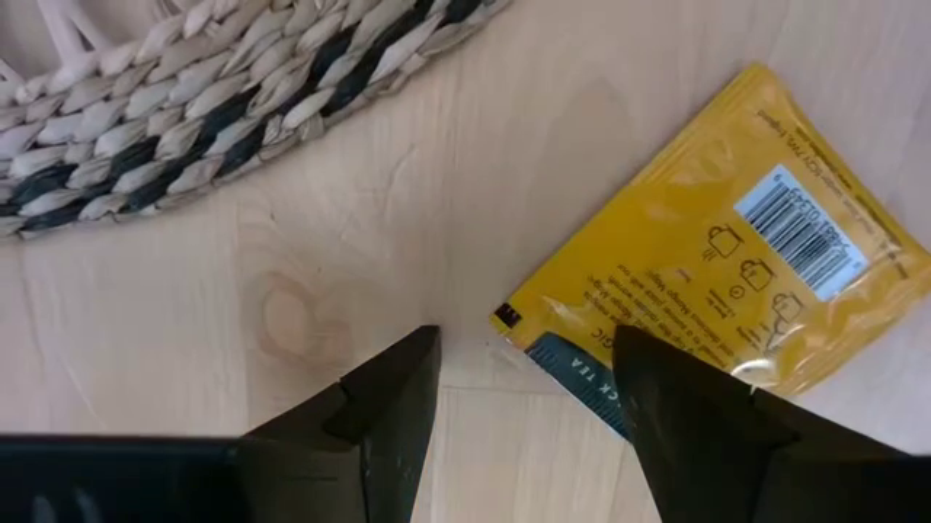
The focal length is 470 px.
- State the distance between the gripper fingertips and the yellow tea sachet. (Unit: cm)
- 4.8 centimetres
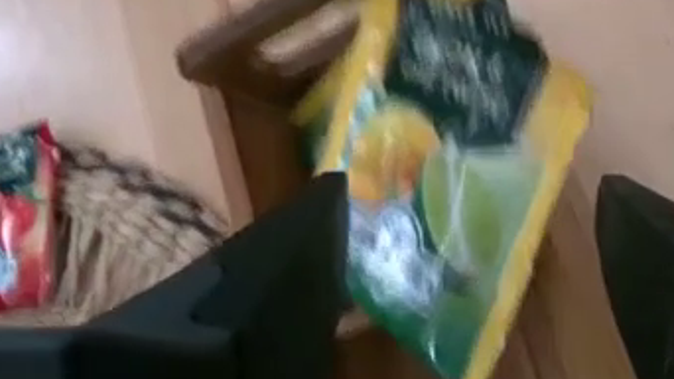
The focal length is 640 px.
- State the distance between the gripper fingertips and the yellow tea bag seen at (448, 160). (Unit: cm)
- 2.8 centimetres
